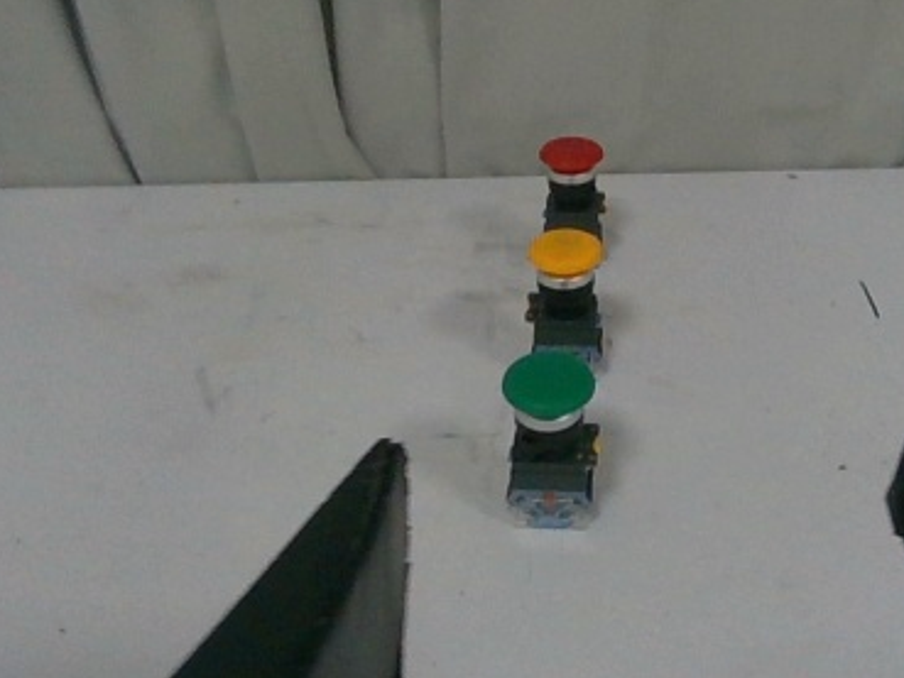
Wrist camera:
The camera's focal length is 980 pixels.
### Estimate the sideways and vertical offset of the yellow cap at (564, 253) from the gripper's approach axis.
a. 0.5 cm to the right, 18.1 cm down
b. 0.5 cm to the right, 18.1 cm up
a

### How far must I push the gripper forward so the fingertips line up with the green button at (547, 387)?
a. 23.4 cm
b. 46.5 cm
a

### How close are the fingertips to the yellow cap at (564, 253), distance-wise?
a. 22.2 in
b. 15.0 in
b

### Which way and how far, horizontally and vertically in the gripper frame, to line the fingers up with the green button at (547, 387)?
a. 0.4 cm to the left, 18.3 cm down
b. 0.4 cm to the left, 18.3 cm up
a

